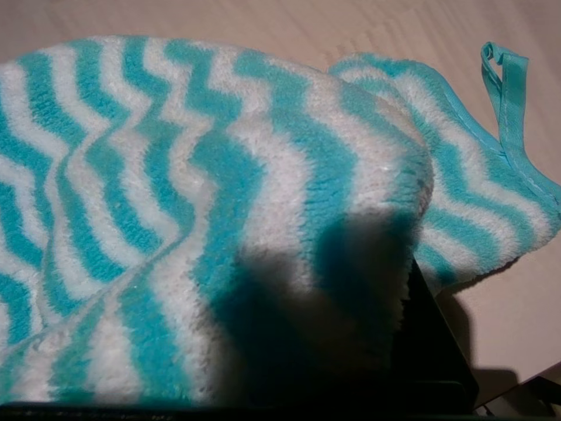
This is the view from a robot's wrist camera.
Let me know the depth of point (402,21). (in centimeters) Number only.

21.7

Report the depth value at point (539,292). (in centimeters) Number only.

17.1

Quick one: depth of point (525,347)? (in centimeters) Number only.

16.7

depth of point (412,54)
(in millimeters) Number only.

211

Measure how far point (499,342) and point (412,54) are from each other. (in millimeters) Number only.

160

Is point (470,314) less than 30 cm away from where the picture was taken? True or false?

true

